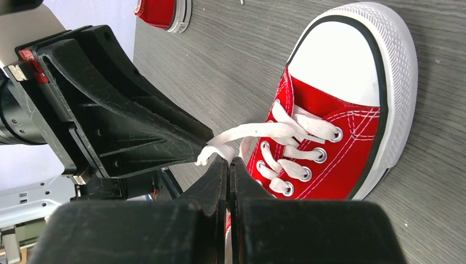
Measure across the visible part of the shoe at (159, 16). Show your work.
Real size ≈ 7.0 cm
Endpoints: (138, 16), (190, 16)
Size in the image = 190 - 138 = 52 px
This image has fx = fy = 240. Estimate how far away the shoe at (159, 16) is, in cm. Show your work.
Depth = focal length · real size / size in the image = 240 · 7.0 / 52 = 32.3 cm
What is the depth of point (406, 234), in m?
0.154
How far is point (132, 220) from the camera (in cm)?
3.2
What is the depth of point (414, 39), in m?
0.141
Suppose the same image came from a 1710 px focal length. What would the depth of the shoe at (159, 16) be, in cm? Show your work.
Depth = focal length · real size / size in the image = 1710 · 7.0 / 52 = 230.2 cm
